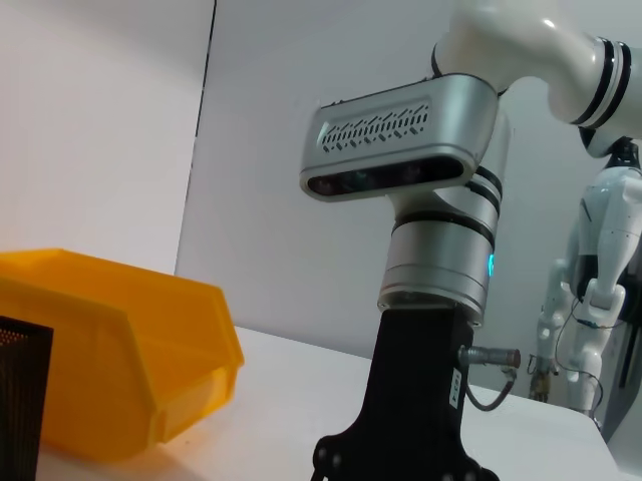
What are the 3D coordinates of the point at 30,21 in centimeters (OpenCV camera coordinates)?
(-25.1, -19.6, 54.5)

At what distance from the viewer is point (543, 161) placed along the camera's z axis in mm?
2404

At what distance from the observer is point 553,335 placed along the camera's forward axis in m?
2.153

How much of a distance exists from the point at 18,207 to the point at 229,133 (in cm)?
36.3

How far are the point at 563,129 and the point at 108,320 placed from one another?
2297 millimetres

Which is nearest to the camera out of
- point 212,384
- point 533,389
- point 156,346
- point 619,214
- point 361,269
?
point 212,384

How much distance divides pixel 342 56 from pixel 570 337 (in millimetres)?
1311

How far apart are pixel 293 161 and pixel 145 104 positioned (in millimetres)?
213

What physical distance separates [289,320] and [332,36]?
39.9cm

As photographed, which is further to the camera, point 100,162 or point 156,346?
point 100,162

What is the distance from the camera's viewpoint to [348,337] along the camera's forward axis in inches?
33.78

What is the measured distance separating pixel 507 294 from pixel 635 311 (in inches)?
27.15

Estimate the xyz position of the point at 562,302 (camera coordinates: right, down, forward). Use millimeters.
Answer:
(846, 202, 2104)

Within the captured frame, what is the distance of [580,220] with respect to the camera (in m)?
1.926

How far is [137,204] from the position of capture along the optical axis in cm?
77.2

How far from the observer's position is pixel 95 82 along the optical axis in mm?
647

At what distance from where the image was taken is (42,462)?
0.432 meters

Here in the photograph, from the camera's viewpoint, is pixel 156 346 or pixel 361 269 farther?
pixel 361 269

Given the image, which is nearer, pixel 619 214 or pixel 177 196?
pixel 177 196

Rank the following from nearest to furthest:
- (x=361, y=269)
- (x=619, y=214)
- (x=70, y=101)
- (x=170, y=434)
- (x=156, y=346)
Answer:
(x=170, y=434)
(x=156, y=346)
(x=70, y=101)
(x=361, y=269)
(x=619, y=214)

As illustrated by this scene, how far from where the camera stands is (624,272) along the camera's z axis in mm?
1873

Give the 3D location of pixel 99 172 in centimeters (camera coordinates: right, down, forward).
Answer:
(-23.8, -7.8, 68.2)

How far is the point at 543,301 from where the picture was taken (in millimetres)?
2437
